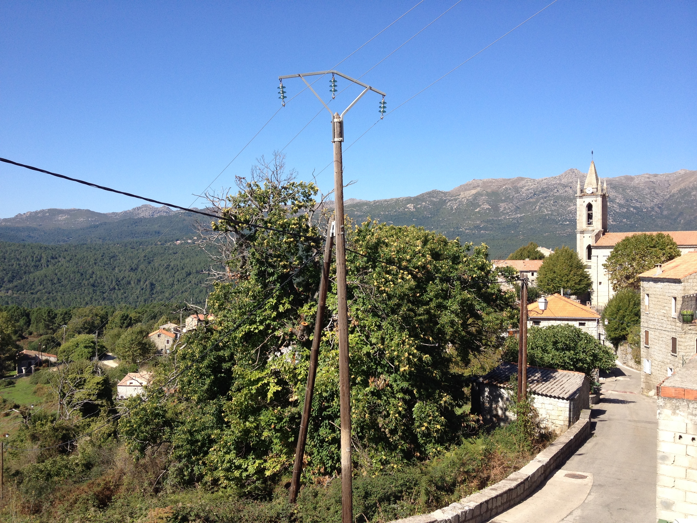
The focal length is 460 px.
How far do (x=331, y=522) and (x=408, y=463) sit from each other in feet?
16.8

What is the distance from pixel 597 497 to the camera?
1116 centimetres

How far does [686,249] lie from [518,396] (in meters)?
70.7

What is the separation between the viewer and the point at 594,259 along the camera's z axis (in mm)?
79000

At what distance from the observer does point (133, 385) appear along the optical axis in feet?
135

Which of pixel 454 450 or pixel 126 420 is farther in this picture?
pixel 126 420

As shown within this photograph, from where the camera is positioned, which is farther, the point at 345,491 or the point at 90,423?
the point at 90,423

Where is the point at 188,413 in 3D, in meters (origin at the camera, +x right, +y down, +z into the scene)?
(-6.21, 5.89, 17.77)

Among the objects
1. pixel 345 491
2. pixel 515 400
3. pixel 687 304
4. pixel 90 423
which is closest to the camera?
pixel 345 491

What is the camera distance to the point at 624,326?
42.1m

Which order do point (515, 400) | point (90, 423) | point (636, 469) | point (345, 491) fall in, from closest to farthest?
1. point (345, 491)
2. point (636, 469)
3. point (515, 400)
4. point (90, 423)

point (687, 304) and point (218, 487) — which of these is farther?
point (687, 304)

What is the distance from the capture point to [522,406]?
45.4 ft

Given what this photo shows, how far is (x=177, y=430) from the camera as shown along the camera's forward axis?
54.3ft

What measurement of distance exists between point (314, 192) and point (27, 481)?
16191 mm

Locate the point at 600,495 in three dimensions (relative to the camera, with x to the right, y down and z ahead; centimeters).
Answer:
(621, 577, 1128)

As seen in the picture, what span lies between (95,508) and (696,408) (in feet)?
47.2

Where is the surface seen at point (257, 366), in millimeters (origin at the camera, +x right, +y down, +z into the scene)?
(-3127, 3596, 15727)

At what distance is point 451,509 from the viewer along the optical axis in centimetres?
872

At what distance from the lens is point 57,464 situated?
18.9m

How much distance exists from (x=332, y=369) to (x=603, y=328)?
42626 mm

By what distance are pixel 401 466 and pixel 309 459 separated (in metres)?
3.17

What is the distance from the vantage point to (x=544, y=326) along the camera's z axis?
2709 centimetres
